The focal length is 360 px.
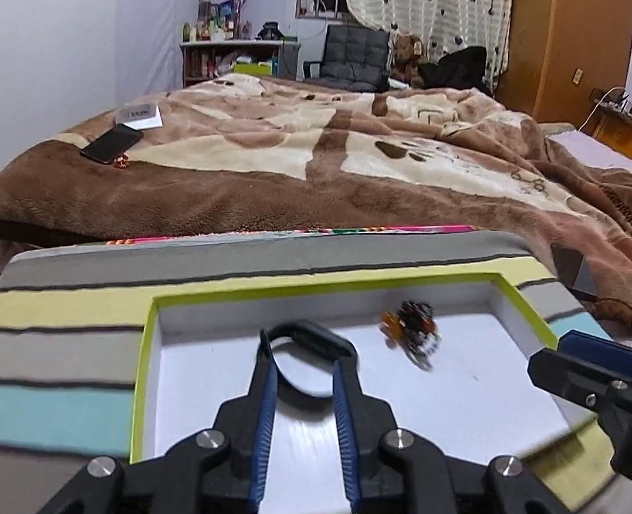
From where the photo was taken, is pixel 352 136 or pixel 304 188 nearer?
pixel 304 188

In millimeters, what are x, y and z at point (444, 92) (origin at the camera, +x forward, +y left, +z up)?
(1297, -524, 671)

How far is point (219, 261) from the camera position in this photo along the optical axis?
0.31 metres

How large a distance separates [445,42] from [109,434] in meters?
2.76

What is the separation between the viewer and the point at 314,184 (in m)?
0.63

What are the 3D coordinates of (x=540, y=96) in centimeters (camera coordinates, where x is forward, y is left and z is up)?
(149.8, -118.6, 86.0)

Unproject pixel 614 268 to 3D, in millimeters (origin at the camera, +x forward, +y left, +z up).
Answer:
(509, -563, -11)

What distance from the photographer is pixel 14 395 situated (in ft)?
0.54

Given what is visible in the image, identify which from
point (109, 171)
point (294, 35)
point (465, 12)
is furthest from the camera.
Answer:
point (294, 35)

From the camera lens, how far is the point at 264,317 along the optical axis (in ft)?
0.81

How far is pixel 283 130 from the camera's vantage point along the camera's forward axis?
2.776ft

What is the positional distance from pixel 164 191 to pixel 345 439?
0.54m

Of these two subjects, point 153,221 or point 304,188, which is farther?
point 304,188

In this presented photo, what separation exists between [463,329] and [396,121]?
0.91 metres

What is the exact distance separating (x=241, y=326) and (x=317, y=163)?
20.73 inches

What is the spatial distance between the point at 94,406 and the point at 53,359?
0.06 metres

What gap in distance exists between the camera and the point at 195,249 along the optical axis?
1.052 feet

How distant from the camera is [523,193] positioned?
729 mm

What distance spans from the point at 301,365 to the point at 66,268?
23.7 cm

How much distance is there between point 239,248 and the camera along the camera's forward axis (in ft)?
1.07

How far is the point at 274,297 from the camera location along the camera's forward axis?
9.62 inches

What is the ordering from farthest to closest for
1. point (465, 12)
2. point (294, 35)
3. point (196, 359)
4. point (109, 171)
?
point (294, 35) → point (465, 12) → point (109, 171) → point (196, 359)

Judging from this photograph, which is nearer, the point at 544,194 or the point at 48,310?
the point at 48,310
